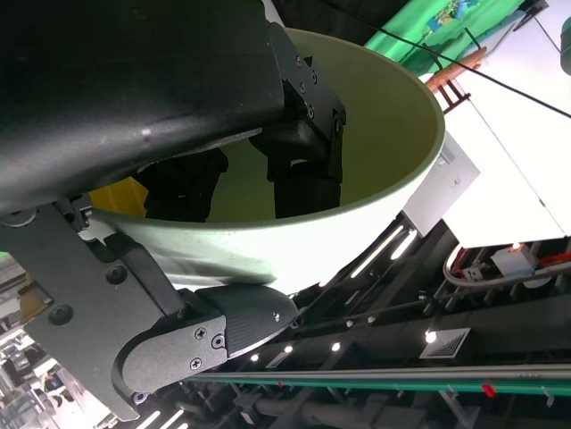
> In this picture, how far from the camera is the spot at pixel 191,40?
7.8 centimeters
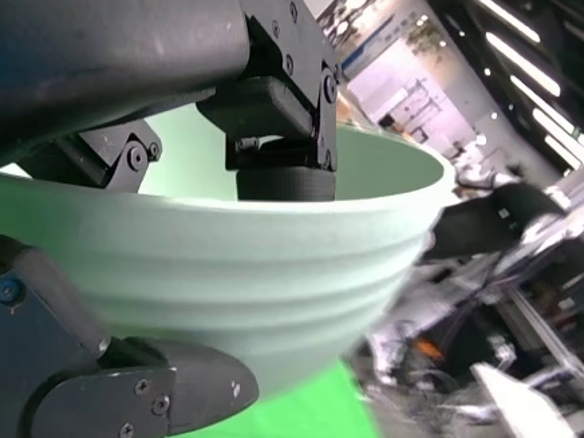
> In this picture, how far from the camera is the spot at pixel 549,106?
614.5 centimeters
